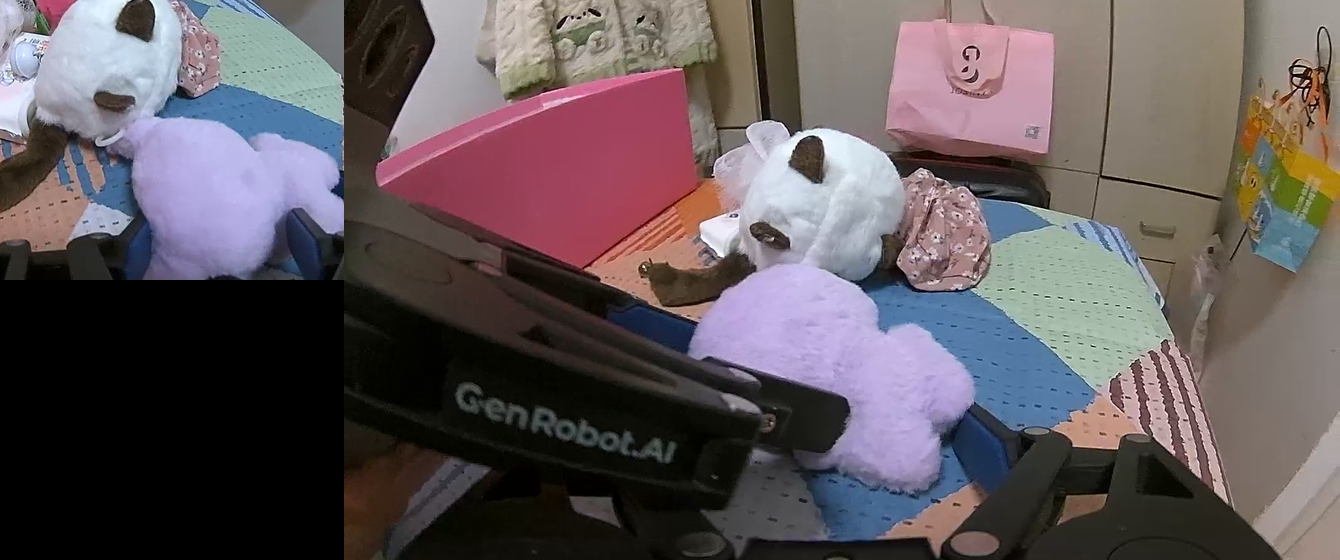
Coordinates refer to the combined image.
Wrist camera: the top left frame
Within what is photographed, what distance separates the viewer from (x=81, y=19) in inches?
6.28

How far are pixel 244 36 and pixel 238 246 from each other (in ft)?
0.703

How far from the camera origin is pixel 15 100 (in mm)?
192

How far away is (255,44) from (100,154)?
0.534 feet

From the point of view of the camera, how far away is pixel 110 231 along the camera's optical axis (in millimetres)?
167

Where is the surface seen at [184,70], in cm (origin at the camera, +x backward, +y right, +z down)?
(-22.1, 0.7, -4.1)

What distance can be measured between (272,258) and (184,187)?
0.153 ft

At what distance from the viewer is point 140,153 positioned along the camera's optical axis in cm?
15.7

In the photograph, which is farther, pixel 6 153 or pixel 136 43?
pixel 6 153

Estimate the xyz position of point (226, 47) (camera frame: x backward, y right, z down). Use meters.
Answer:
(-0.284, 0.041, -0.071)

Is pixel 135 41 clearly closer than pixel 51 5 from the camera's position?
Yes

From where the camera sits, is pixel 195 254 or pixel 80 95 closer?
pixel 195 254

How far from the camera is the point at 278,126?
226 mm

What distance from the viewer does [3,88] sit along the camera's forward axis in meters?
0.198

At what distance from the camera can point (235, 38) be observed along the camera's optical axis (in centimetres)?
29.8

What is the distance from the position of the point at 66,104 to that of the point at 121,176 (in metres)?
0.046

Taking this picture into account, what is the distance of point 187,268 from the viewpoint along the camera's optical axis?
0.436 ft
